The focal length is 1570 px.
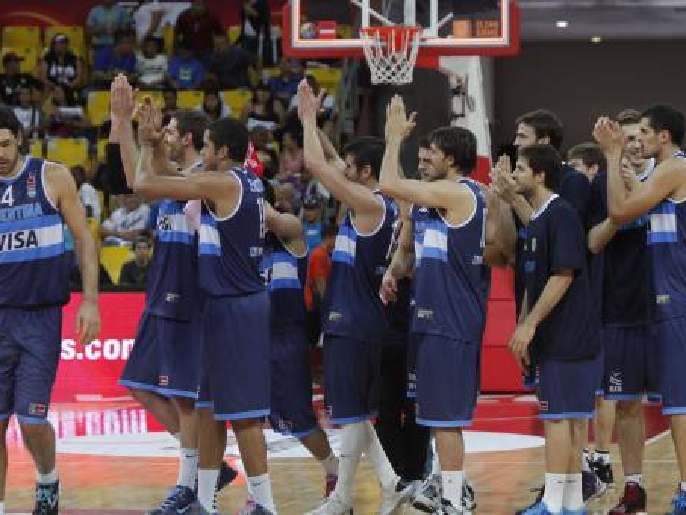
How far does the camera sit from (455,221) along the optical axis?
8.67 meters

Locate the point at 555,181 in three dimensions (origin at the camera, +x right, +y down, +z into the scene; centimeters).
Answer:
(119, -43, 886)

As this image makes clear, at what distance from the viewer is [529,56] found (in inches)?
1176

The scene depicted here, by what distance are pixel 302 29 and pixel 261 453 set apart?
8217mm

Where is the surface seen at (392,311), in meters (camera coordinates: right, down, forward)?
(0.31, 0.33, 9.64)

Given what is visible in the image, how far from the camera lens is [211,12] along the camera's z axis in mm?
24540

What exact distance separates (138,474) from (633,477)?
12.1 feet

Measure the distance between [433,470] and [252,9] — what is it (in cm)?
1508

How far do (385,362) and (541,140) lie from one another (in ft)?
5.44

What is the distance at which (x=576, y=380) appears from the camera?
28.5 feet

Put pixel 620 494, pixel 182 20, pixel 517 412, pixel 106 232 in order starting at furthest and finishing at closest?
pixel 182 20, pixel 106 232, pixel 517 412, pixel 620 494

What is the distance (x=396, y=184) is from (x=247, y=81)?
15.4m

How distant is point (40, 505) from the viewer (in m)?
8.61

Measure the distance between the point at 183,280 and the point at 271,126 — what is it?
1235cm

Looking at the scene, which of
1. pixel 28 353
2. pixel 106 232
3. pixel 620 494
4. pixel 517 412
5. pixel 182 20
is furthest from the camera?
pixel 182 20

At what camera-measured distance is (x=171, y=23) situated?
25694mm

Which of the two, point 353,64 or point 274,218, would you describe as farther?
point 353,64

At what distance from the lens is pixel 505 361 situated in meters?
16.5

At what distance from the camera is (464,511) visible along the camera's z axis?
29.5 feet

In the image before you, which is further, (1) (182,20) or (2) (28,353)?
(1) (182,20)

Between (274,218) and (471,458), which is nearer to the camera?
(274,218)

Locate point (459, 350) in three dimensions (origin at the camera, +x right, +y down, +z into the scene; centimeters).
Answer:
(64, 51, 861)

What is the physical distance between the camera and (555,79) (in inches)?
1174
